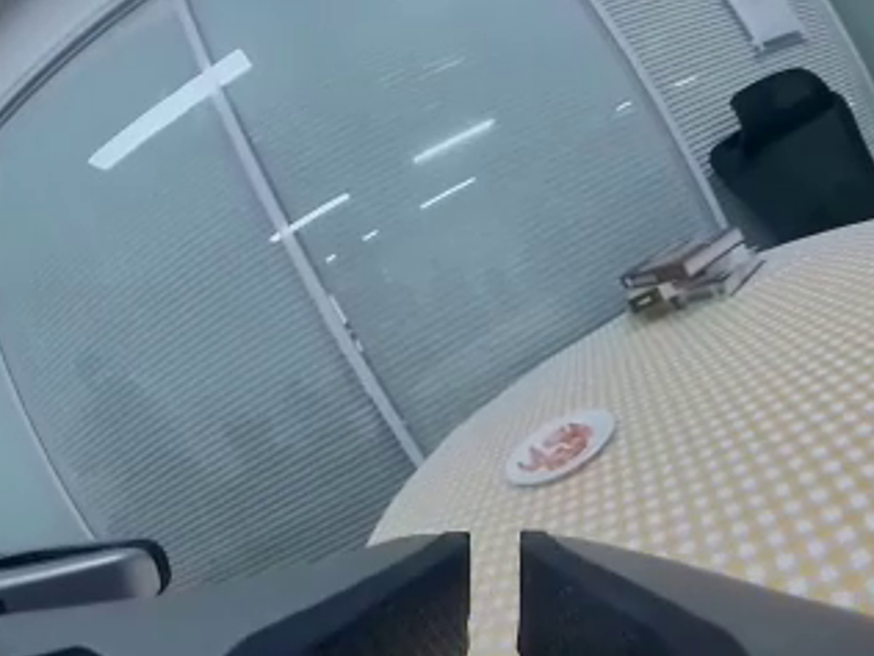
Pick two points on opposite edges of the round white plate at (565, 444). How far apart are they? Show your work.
Physical size ≈ 15.2 cm
Edges: (509, 480), (611, 413)
Size in pixels = √((611 - 509)² + (480 - 413)²) = 122 px
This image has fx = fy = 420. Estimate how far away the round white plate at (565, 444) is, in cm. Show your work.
Distance = focal length · physical size / size in pixels = 420 · 15.2 / 122 = 52.3 cm
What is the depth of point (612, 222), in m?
1.11
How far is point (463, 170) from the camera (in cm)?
104.8
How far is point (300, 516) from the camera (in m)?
1.03
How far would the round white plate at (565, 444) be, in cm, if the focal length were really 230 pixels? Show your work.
Distance = focal length · physical size / size in pixels = 230 · 15.2 / 122 = 28.7 cm
